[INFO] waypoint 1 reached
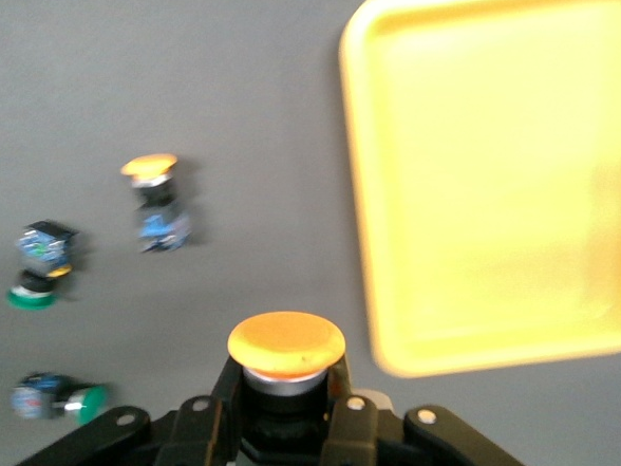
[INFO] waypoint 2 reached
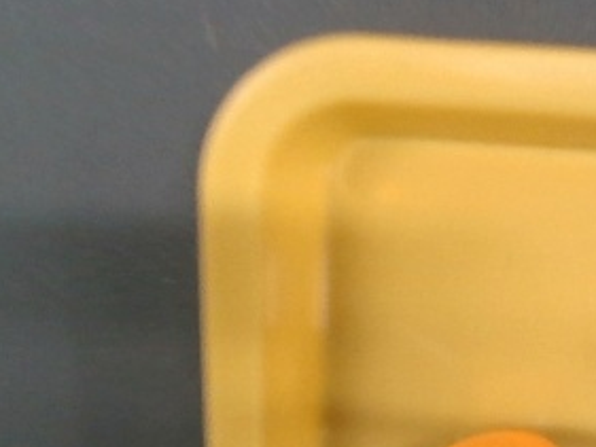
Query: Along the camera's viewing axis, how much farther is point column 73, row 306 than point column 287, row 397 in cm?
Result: 3.3 cm
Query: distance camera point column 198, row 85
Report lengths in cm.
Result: 23.2 cm
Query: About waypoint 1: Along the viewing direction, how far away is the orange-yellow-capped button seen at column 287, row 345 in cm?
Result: 13.5 cm
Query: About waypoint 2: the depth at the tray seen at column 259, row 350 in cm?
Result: 20.7 cm
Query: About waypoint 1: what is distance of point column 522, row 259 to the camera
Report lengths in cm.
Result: 39.0 cm
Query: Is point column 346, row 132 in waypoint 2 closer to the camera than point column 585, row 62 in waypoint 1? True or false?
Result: true
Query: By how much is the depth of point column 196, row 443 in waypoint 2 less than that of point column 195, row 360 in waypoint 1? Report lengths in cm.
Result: 17.4 cm
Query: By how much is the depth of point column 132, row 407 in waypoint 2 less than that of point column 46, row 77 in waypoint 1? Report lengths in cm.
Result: 8.7 cm
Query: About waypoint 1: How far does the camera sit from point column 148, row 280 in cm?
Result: 39.8 cm
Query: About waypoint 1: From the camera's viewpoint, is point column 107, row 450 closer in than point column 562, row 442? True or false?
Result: true
